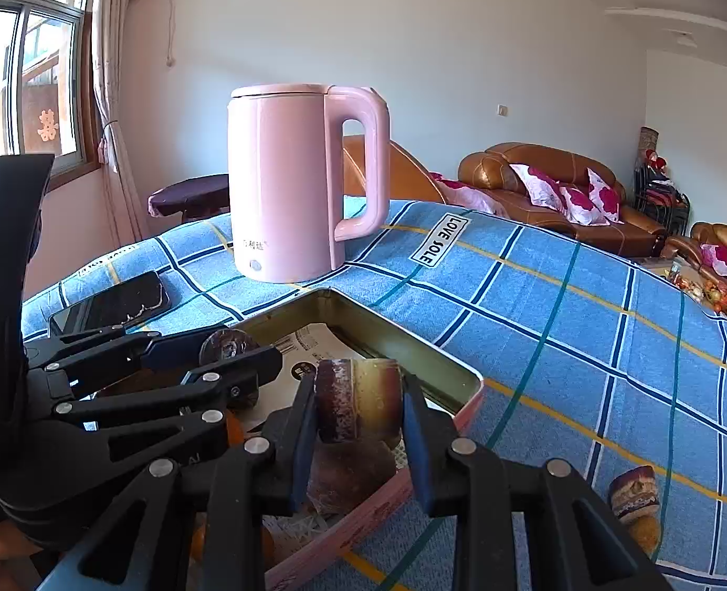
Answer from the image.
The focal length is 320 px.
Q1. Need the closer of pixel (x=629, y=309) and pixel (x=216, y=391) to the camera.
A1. pixel (x=216, y=391)

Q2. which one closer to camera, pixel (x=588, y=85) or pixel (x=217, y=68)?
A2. pixel (x=217, y=68)

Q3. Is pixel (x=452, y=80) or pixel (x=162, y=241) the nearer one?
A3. pixel (x=162, y=241)

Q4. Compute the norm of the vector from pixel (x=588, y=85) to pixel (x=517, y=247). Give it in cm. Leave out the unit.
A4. 350.0

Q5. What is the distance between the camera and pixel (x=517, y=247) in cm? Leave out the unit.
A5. 34.4

